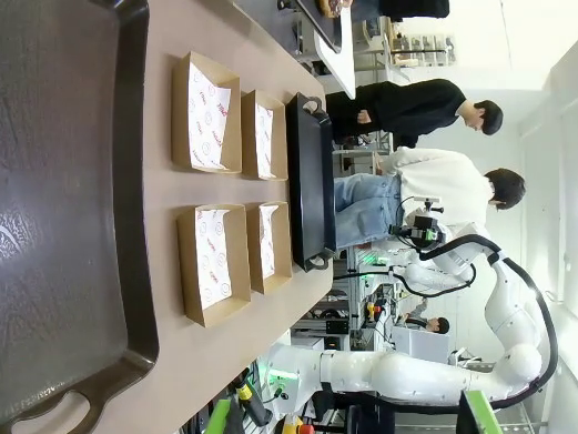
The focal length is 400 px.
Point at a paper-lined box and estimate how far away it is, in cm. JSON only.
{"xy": [211, 230], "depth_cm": 52.1}
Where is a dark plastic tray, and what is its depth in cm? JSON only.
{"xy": [73, 322], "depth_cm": 28.4}
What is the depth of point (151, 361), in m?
0.36
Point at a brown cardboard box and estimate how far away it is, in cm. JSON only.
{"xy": [216, 72], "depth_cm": 48.2}
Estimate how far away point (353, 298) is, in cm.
261.8
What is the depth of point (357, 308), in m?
2.65
